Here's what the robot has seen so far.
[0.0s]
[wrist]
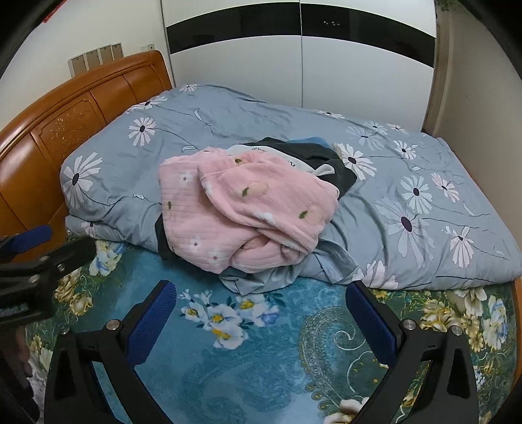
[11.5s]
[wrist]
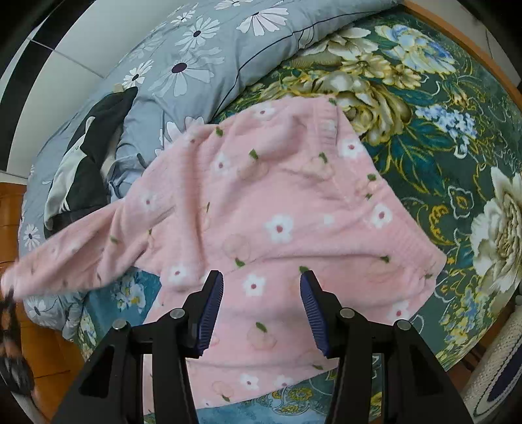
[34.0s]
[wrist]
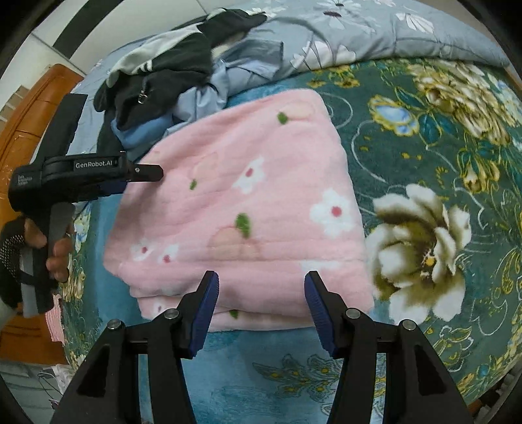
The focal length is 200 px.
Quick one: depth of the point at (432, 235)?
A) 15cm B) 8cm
A
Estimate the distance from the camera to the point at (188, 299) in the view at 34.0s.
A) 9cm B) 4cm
A
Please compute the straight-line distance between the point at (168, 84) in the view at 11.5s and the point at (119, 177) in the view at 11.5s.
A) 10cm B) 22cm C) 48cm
B
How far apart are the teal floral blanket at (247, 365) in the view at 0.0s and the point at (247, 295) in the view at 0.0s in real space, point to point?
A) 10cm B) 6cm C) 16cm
C
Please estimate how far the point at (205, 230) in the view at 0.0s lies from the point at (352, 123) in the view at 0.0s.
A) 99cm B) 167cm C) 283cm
A
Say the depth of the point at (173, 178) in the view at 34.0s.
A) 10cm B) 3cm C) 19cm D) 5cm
C
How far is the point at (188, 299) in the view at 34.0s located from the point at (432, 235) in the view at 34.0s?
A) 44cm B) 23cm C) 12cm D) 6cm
B
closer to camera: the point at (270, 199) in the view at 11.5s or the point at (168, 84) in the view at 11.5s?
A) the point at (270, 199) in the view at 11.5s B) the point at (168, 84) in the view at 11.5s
A
